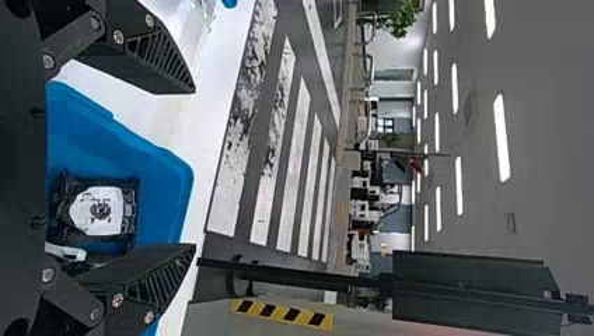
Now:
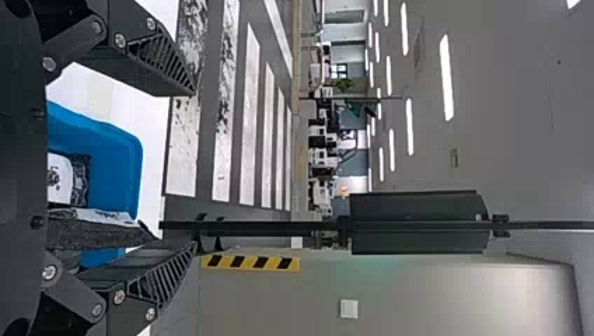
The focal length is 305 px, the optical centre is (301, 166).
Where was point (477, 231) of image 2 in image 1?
[545, 312]
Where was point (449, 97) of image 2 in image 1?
[504, 156]
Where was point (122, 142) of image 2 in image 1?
[177, 169]
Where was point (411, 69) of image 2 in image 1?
[460, 126]
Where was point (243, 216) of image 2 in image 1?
[278, 262]
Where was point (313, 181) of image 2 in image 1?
[352, 234]
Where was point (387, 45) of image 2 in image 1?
[436, 101]
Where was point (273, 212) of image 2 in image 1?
[309, 262]
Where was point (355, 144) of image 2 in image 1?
[398, 200]
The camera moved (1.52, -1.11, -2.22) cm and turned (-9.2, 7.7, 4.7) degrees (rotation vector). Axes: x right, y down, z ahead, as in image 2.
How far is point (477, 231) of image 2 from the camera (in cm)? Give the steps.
In image 1: (545, 312)
Lens distortion: small
Without the rotation = (545, 312) rotated by (9.2, -7.7, -4.7) degrees = (481, 230)
Parallax in x = 481 − 477 = 4 px, too small to triangulate
Depth ≈ 155.1 cm
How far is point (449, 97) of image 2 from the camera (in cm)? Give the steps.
In image 1: (504, 156)
Lens distortion: small
Without the rotation = (504, 156) rotated by (9.2, -7.7, -4.7) degrees = (450, 95)
Parallax in y = 95 − 97 = -2 px, too small to triangulate
Depth ≈ 441.1 cm
